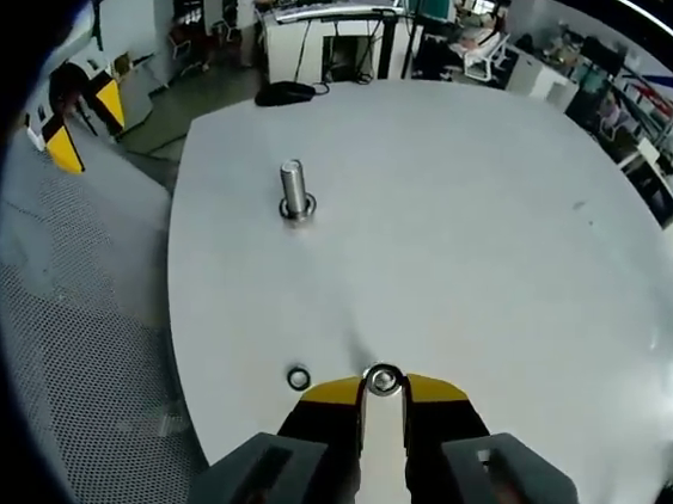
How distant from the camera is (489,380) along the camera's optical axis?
160 millimetres

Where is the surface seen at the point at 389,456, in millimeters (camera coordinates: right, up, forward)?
(32, -148, 136)

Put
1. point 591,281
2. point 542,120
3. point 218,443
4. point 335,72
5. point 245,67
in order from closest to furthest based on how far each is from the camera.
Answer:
point 218,443, point 591,281, point 542,120, point 335,72, point 245,67

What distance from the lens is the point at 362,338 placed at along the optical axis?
18.7 cm

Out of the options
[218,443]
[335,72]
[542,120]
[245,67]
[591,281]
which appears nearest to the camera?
[218,443]

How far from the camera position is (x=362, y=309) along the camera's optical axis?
7.83 inches

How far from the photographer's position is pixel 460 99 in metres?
0.435

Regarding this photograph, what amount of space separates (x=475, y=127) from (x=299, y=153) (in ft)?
1.028

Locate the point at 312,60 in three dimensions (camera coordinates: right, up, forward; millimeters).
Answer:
(-248, 1479, 1541)

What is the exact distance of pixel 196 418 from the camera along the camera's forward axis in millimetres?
150

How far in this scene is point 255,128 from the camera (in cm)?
34.8

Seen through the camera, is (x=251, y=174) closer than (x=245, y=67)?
Yes

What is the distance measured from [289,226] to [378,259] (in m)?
0.091

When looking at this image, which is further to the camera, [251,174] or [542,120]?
[542,120]

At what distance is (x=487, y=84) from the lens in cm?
244.3

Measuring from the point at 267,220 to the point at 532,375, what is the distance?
297 millimetres

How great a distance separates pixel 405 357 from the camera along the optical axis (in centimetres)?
17.7

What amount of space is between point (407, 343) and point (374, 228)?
11.2 cm

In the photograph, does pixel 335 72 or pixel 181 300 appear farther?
pixel 335 72

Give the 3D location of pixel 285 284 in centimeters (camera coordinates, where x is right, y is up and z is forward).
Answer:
(-4.4, -2.7, 21.2)

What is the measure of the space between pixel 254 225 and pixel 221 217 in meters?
0.043

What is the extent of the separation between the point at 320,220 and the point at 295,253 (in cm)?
4.3

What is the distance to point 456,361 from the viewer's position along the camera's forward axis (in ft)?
0.565
